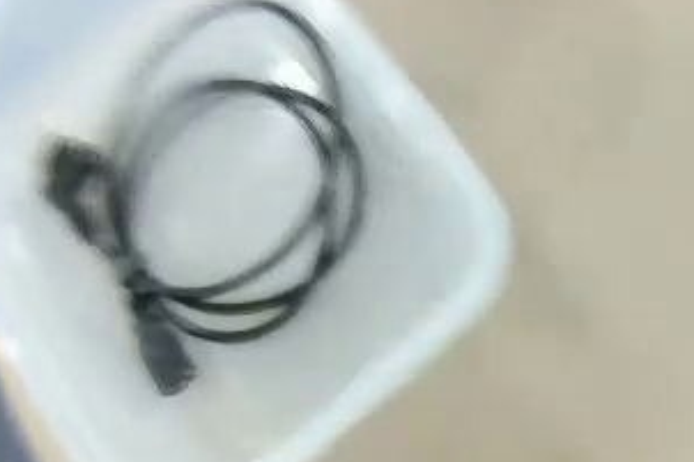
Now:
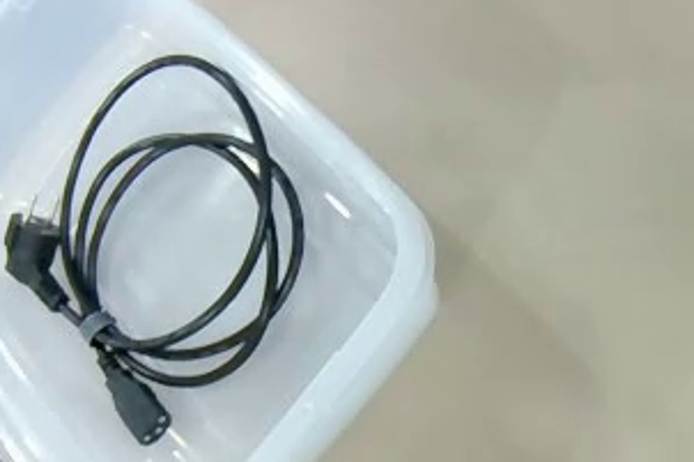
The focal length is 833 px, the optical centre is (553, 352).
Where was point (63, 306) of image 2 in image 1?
[95, 239]
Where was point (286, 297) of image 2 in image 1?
[338, 265]
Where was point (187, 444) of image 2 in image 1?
[212, 401]
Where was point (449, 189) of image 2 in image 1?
[517, 179]
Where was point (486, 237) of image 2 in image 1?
[548, 233]
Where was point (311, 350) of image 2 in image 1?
[356, 321]
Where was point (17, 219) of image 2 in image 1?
[62, 141]
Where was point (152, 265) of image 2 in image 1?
[198, 210]
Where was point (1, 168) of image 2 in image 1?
[47, 86]
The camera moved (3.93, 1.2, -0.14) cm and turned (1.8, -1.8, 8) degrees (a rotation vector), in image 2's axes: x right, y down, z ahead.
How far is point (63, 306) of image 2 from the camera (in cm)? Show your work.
In image 1: (95, 239)
Lens distortion: too large to triangulate
Estimated depth ≈ 42.7 cm
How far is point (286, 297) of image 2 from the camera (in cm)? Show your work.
In image 1: (338, 265)
Lens distortion: too large to triangulate
Estimated depth ≈ 42.2 cm
